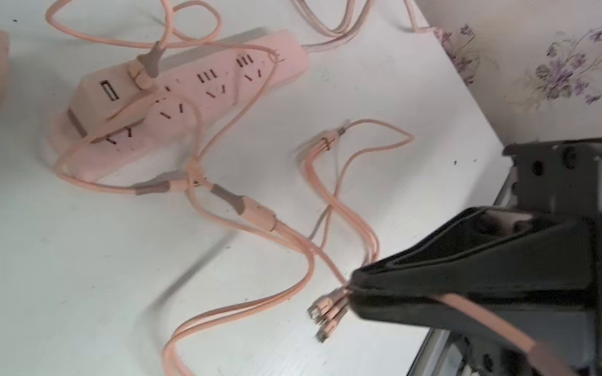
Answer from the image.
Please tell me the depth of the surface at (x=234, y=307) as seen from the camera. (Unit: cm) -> Roughly 34.3 cm.
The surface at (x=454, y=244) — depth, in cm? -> Maybe 17.4 cm.
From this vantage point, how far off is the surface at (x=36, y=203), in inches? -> The depth is 11.7 in.
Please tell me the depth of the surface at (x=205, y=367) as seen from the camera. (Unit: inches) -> I'd say 12.6 in.
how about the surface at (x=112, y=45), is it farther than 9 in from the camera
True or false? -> true
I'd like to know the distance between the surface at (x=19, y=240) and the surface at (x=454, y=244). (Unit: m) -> About 0.259 m apart.
